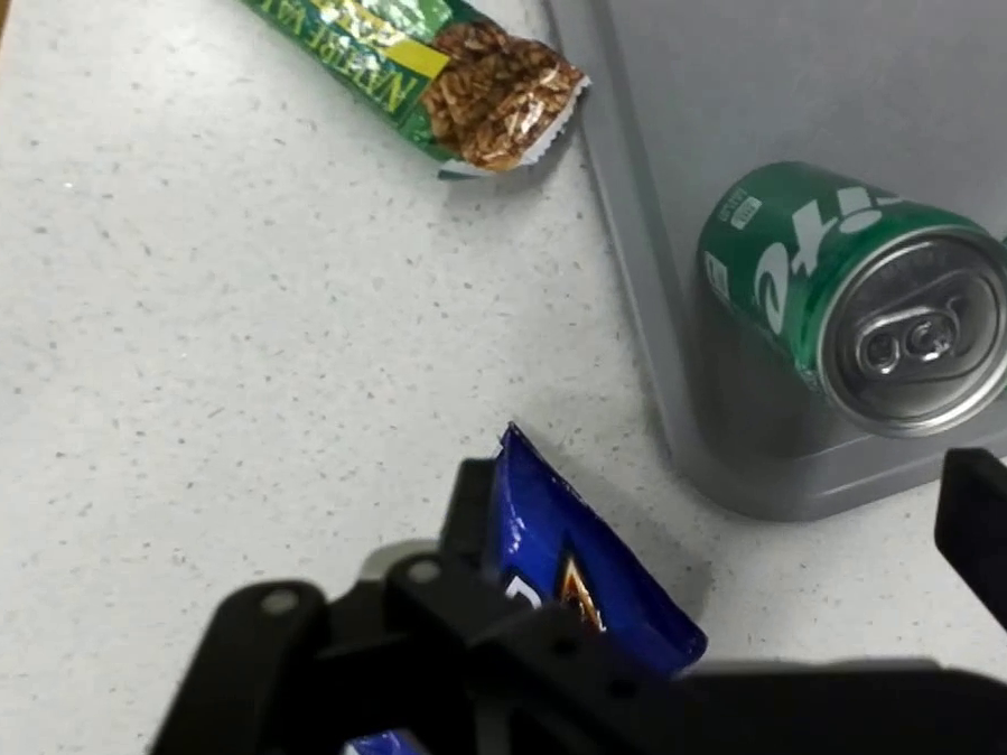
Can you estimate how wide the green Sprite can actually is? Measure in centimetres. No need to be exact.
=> 5 cm
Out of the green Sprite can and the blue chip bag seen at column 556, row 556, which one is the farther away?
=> the blue chip bag
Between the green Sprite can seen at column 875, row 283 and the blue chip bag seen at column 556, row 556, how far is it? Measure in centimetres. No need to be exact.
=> 15 cm
